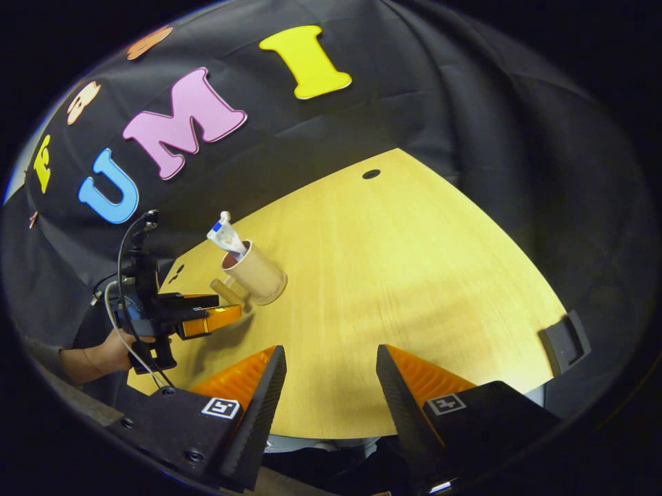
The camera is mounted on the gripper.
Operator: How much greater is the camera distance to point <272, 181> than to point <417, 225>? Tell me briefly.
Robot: Around 34 centimeters, I think.
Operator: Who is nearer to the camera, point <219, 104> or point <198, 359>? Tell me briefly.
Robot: Pretty sure it's point <198, 359>.
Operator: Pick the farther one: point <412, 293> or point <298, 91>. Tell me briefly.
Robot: That would be point <298, 91>.
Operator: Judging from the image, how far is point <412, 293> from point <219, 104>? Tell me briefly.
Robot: That's roughly 69 centimeters.
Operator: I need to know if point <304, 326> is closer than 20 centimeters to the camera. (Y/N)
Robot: N
